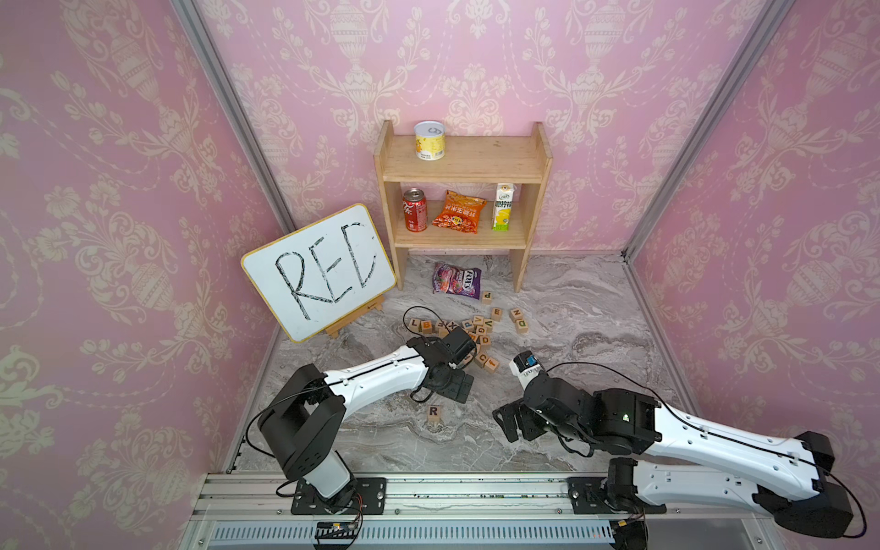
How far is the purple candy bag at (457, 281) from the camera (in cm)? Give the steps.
Opposite edges: (433, 278), (481, 284)
True span ~ 16.4 cm
Apparent span = sqrt((481 - 433)**2 + (284 - 278)**2) = 48 px
Focal length ~ 340 px
Depth = focal length * true span / apparent span = 340 * 16.4 / 48 = 116.2 cm
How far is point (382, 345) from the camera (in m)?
0.995
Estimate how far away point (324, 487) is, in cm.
60.0
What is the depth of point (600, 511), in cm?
73.0
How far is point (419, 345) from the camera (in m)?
0.627
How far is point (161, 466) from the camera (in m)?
0.665
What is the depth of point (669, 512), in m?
0.737
